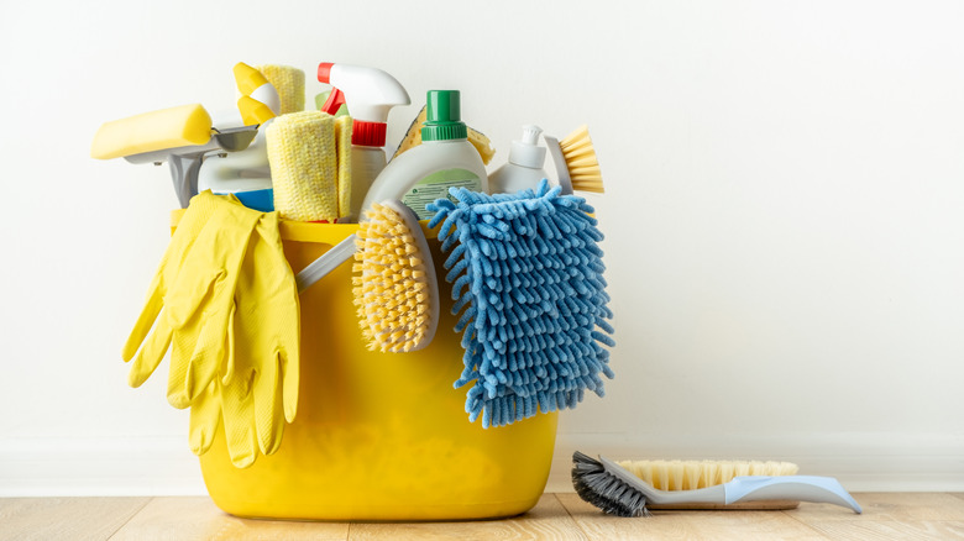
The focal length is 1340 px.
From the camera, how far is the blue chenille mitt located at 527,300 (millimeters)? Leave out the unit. 1081
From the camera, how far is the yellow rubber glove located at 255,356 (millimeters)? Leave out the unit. 1104
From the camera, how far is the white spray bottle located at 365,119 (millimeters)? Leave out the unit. 1206
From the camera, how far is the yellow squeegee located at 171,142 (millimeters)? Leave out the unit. 1107
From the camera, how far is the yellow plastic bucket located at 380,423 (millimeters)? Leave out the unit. 1125
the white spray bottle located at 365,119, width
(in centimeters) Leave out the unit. 7.9
